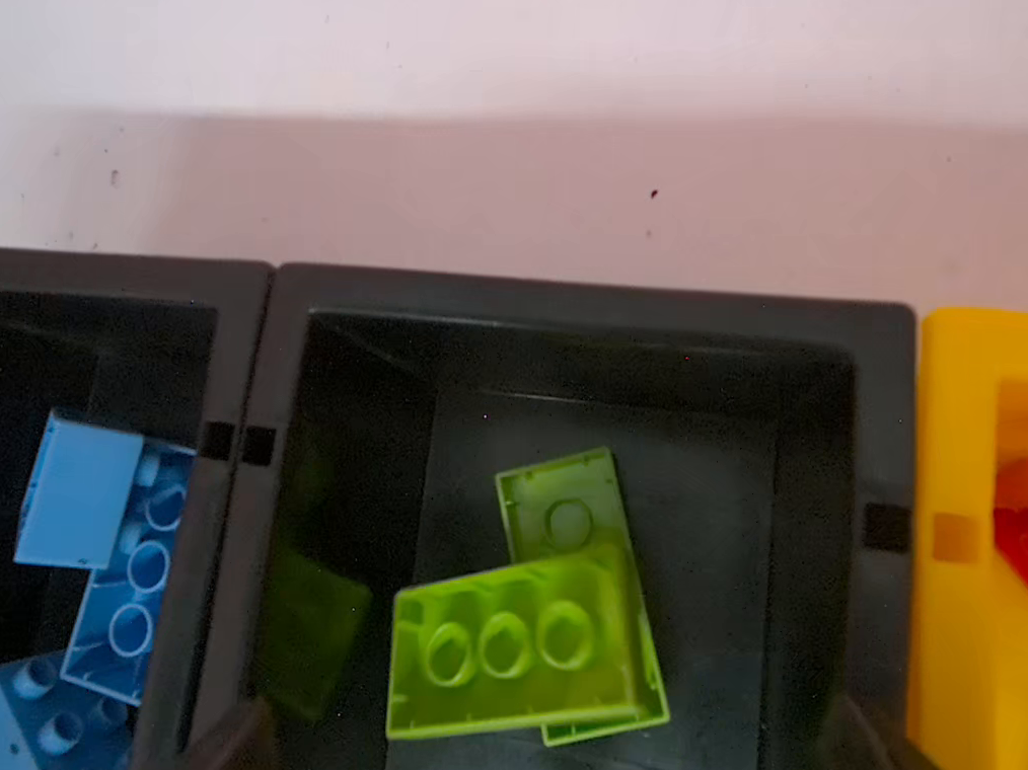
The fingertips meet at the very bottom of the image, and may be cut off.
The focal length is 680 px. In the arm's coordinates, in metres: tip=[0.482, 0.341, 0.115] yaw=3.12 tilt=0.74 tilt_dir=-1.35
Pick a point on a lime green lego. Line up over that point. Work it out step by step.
Lime green lego: at (515, 648)
Going straight down, the gripper lands at: (586, 669)
Offset right in the picture: about -0.015 m
Offset up in the picture: about 0.004 m
Picture right, in the arm's axes = (cos(yaw), sin(yaw)) = (cos(3.12), sin(3.12)) = (-1.000, 0.022)
Picture up, in the arm's axes = (-sin(yaw), cos(yaw)) = (-0.022, -1.000)
Move = offset right * picture right + offset up * picture up = -0.015 * (-1.000, 0.022) + 0.004 * (-0.022, -1.000) = (0.015, -0.004) m
New position = tip + move = (0.482, 0.341) + (0.015, -0.004) = (0.497, 0.337) m
Length of the move = sqrt(0.015^2 + (-0.004)^2) = 0.016 m
Lined up before the move (within 0.02 m)? 0.016 < 0.02, so yes
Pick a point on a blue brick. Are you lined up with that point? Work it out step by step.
Blue brick: at (35, 733)
Going straight down, the gripper lands at: (586, 669)
Offset right in the picture: about -0.148 m
Offset up in the picture: about -0.021 m
Picture right, in the arm's axes = (cos(yaw), sin(yaw)) = (cos(3.12), sin(3.12)) = (-1.000, 0.022)
Picture up, in the arm's axes = (-sin(yaw), cos(yaw)) = (-0.022, -1.000)
Move = offset right * picture right + offset up * picture up = -0.148 * (-1.000, 0.022) + (-0.021) * (-0.022, -1.000) = (0.148, 0.018) m
New position = tip + move = (0.482, 0.341) + (0.148, 0.018) = (0.630, 0.359) m
Length of the move = sqrt(0.148^2 + 0.018^2) = 0.149 m
Lined up (within 0.02 m)? 0.149 >= 0.02, so no
